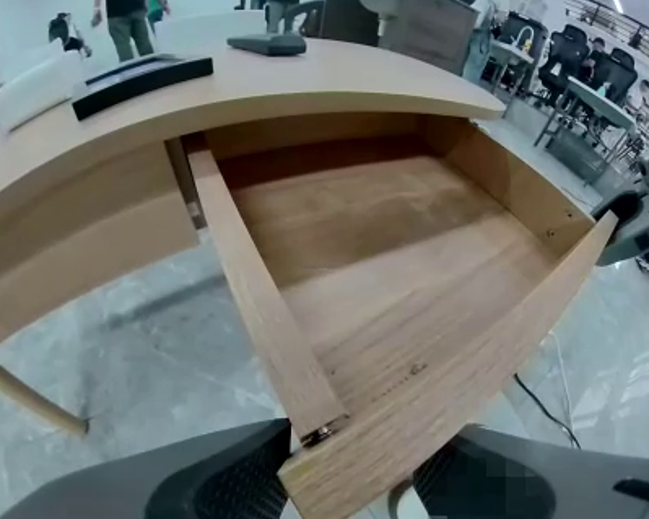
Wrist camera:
| depth to point (542, 117) | 194 centimeters. |
| point (182, 344) distance from lens | 47 centimeters. |
| point (301, 246) depth (from camera) | 16 centimeters. |
| depth difference (point (181, 122) farther than point (256, 337)) | 5 centimeters. |
| point (182, 344) to point (542, 117) dist | 351 centimeters. |
